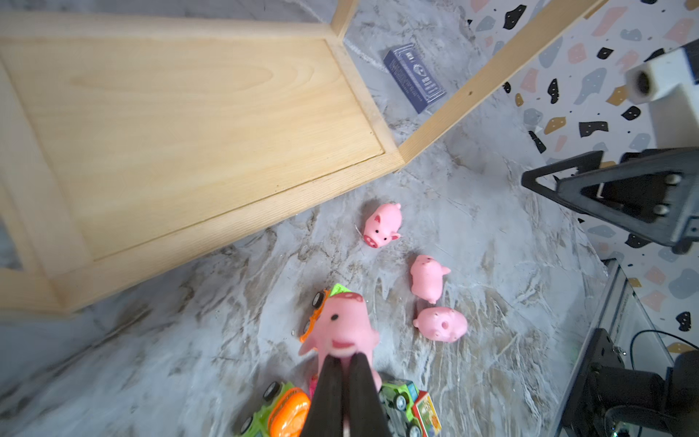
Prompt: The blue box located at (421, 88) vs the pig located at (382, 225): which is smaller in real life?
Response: the pig

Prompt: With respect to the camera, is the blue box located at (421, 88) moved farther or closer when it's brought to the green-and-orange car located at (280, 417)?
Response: closer

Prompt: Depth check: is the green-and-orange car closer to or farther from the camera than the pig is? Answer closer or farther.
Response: closer

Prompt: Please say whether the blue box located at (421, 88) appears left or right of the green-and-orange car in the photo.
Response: right

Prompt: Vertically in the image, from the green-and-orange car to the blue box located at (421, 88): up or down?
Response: up

